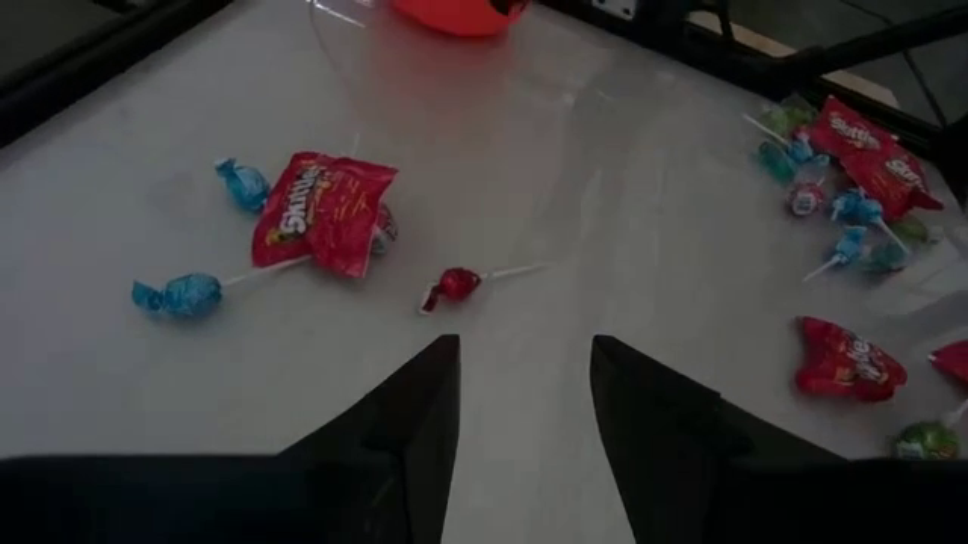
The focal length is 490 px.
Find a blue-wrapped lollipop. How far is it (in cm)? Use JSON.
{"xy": [247, 183], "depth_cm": 27.8}
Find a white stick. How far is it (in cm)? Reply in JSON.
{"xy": [283, 265], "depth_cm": 27.1}
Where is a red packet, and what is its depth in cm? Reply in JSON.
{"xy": [849, 369], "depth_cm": 30.3}
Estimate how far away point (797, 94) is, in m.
0.53
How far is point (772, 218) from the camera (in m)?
0.42
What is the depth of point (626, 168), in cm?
40.6
